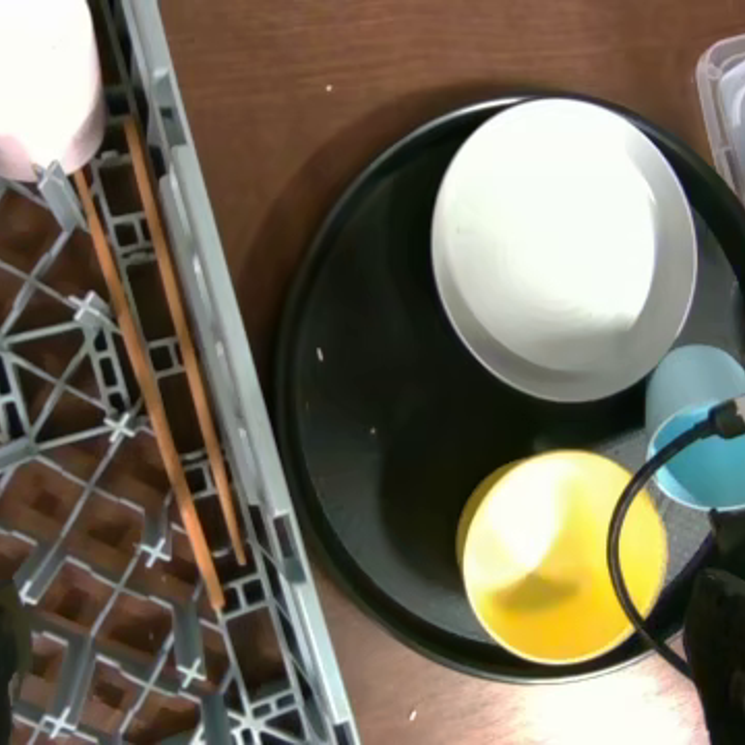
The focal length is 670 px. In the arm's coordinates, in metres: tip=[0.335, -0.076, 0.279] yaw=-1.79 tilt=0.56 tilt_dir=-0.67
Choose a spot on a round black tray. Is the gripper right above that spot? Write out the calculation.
Round black tray: pixel (398, 423)
Where the gripper would land: (225, 461)
Error right in the picture ≈ 0.102 m
Error up in the picture ≈ 0.019 m
Picture right, in the arm's axes = (cos(yaw), sin(yaw)) = (cos(-1.79), sin(-1.79)) = (-0.217, -0.976)
Picture up, in the arm's axes = (-sin(yaw), cos(yaw)) = (0.976, -0.217)
Move = error right × picture right + error up × picture up = 0.102 × (-0.217, -0.976) + 0.019 × (0.976, -0.217) = (-0.004, -0.104) m
New position = tip + move = (0.335, -0.076) + (-0.004, -0.104) = (0.331, -0.180) m
Length of the move = √((-0.004)² + (-0.104)²) = 0.104 m
Lined up (within 0.02 m)? 0.104 ≥ 0.02, so no
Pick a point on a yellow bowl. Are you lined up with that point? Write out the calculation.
Yellow bowl: pixel (532, 530)
Where the gripper would land: (225, 461)
Error right in the picture ≈ 0.180 m
Error up in the picture ≈ -0.044 m
Picture right, in the arm's axes = (cos(yaw), sin(yaw)) = (cos(-1.79), sin(-1.79)) = (-0.217, -0.976)
Picture up, in the arm's axes = (-sin(yaw), cos(yaw)) = (0.976, -0.217)
Move = error right × picture right + error up × picture up = 0.180 × (-0.217, -0.976) + (-0.044) × (0.976, -0.217) = (-0.082, -0.166) m
New position = tip + move = (0.335, -0.076) + (-0.082, -0.166) = (0.253, -0.242) m
Length of the move = √((-0.082)² + (-0.166)²) = 0.185 m
Lined up (within 0.02 m)? 0.185 ≥ 0.02, so no
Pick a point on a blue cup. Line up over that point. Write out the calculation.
Blue cup: pixel (706, 483)
Where the gripper would land: (225, 461)
Error right in the picture ≈ 0.258 m
Error up in the picture ≈ -0.012 m
Picture right, in the arm's axes = (cos(yaw), sin(yaw)) = (cos(-1.79), sin(-1.79)) = (-0.217, -0.976)
Picture up, in the arm's axes = (-sin(yaw), cos(yaw)) = (0.976, -0.217)
Move = error right × picture right + error up × picture up = 0.258 × (-0.217, -0.976) + (-0.012) × (0.976, -0.217) = (-0.068, -0.249) m
New position = tip + move = (0.335, -0.076) + (-0.068, -0.249) = (0.267, -0.325) m
Length of the move = √((-0.068)² + (-0.249)²) = 0.258 m
Already lined up (within 0.02 m)? 0.258 ≥ 0.02, so no
